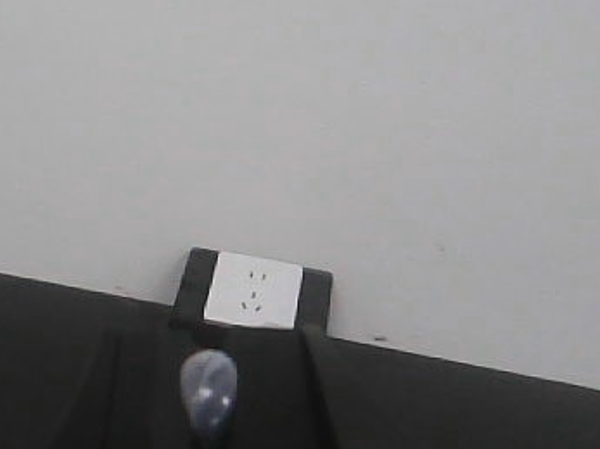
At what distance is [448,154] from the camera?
33.30 inches

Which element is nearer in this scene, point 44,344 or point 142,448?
point 142,448

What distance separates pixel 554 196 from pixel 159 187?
38.6cm

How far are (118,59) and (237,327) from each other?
11.62 inches

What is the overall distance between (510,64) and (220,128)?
0.283 meters

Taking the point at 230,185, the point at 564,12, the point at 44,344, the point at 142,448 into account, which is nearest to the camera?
the point at 142,448

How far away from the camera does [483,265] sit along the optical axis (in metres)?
0.872

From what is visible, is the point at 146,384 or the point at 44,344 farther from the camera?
the point at 44,344

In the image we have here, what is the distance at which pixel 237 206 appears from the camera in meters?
0.869

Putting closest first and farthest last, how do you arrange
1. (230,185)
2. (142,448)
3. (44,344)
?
(142,448) → (44,344) → (230,185)

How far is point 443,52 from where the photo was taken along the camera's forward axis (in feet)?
2.694

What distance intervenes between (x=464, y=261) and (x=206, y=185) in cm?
26.7

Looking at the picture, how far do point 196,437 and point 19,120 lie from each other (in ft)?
2.693

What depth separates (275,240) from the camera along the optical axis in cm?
87.7

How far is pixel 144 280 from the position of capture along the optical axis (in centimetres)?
89.4

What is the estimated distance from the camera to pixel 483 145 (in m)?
0.842

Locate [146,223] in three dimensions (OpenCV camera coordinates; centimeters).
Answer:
(-16.0, 0.0, 87.8)

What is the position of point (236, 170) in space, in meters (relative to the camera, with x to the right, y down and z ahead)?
(-0.065, -0.055, 0.859)

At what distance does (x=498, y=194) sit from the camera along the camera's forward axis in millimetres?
853

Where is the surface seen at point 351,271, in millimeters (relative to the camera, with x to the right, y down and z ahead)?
(52, 48, 882)

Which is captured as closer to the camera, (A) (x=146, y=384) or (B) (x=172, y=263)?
(A) (x=146, y=384)

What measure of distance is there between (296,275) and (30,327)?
26.4cm

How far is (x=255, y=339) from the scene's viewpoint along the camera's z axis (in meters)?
0.114
